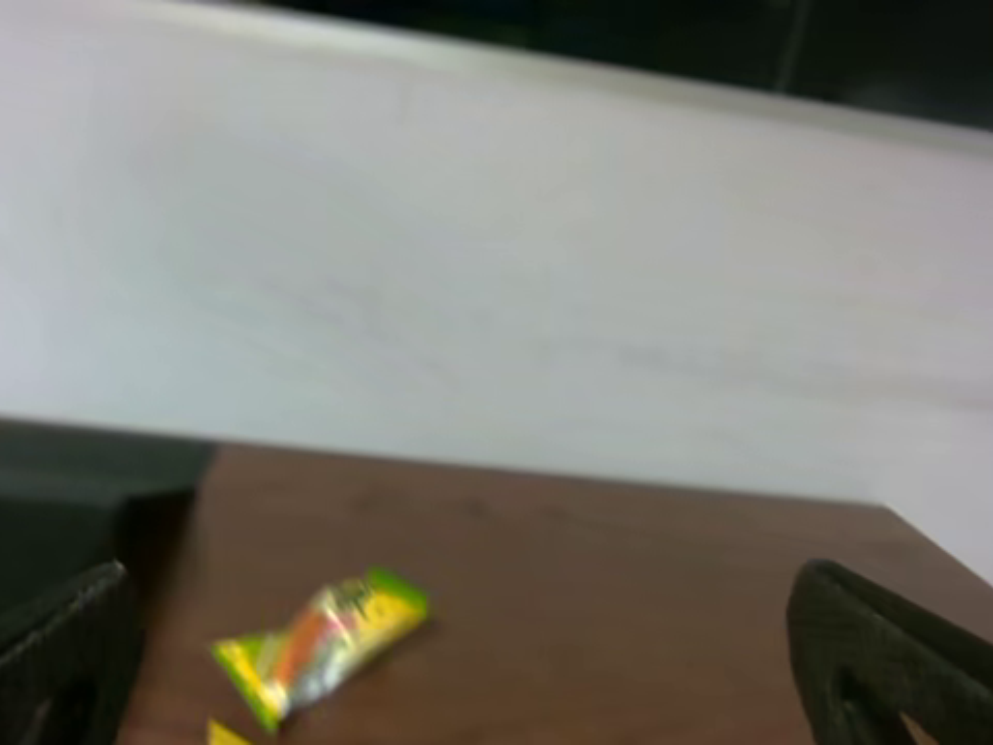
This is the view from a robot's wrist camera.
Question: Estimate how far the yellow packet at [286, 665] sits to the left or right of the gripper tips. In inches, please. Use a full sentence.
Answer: The arm's lateral step to align the jaws with the yellow packet at [286, 665] is 3.4 inches left.

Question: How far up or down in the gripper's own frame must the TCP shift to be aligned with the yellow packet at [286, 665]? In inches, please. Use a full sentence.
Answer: The gripper's vertical error to the yellow packet at [286, 665], expressed in its own frame, is 8.3 inches down.

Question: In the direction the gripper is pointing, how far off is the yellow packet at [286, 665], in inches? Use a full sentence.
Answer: The forward offset of the yellow packet at [286, 665] from the gripper's fingertips along the tool axis is 7.0 inches.

